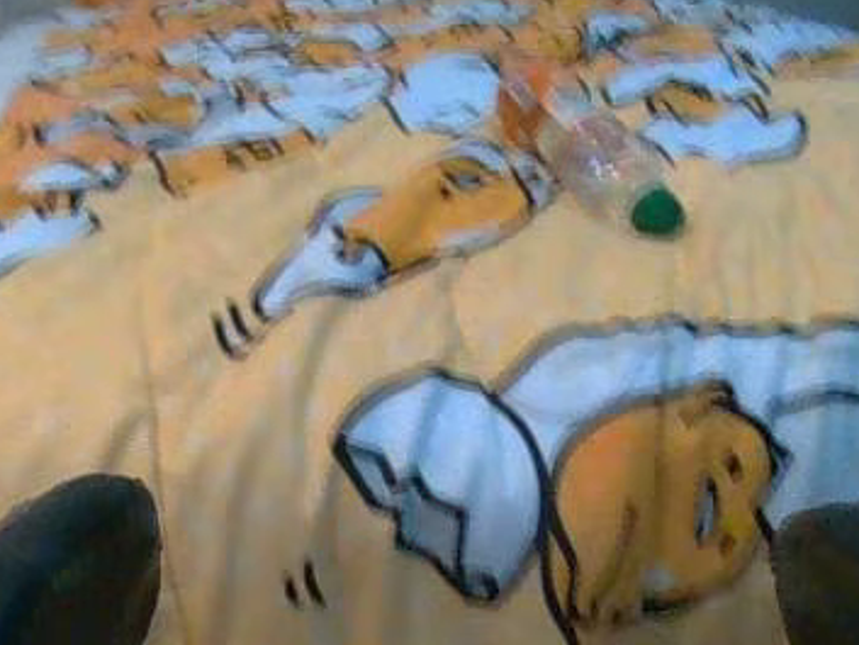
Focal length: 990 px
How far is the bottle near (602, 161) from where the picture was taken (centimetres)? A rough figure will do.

61 centimetres

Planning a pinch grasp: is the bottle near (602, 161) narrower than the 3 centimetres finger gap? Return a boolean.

false

